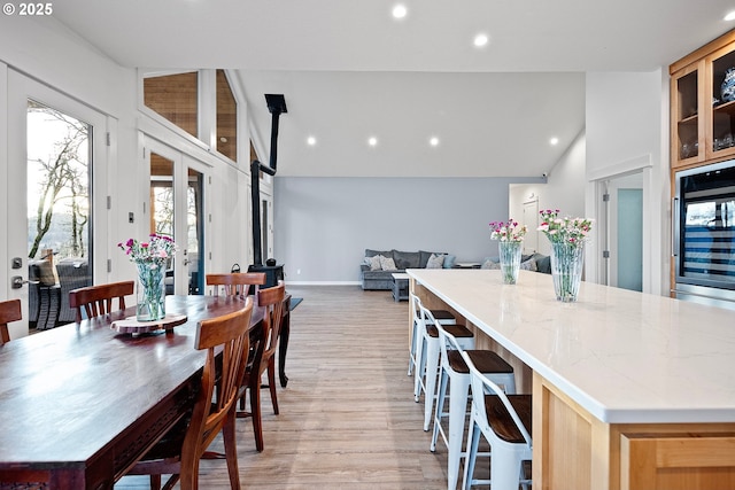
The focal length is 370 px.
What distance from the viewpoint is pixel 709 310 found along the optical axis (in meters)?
1.67

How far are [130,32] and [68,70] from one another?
50 centimetres

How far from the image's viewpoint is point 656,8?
8.04ft

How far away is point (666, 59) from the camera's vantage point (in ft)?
10.1

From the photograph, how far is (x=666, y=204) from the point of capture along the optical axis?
322 cm

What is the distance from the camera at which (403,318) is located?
5.49 meters

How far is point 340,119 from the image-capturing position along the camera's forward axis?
736 cm

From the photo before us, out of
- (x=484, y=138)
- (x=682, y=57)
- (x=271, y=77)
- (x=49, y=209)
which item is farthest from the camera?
(x=484, y=138)

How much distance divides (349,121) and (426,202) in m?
2.98

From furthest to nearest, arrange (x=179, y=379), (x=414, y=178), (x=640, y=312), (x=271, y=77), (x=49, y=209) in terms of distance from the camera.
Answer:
1. (x=414, y=178)
2. (x=271, y=77)
3. (x=49, y=209)
4. (x=640, y=312)
5. (x=179, y=379)

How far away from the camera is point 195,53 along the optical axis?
9.75ft

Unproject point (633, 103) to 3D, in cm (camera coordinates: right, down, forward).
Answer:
(267, -142, 373)

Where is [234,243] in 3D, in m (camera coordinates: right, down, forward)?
(-2.33, -0.02, 6.52)

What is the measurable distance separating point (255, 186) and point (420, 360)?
14.9 ft

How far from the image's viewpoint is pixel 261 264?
6.22m

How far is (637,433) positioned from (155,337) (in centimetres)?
175

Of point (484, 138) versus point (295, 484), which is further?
point (484, 138)

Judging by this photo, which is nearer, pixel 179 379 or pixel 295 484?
pixel 179 379

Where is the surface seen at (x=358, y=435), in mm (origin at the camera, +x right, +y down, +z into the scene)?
(-52, 1154, 2250)

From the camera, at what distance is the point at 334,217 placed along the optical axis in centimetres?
923

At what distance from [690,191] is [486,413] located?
290 cm

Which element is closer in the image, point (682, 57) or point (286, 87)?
point (682, 57)

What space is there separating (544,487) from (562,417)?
221 millimetres
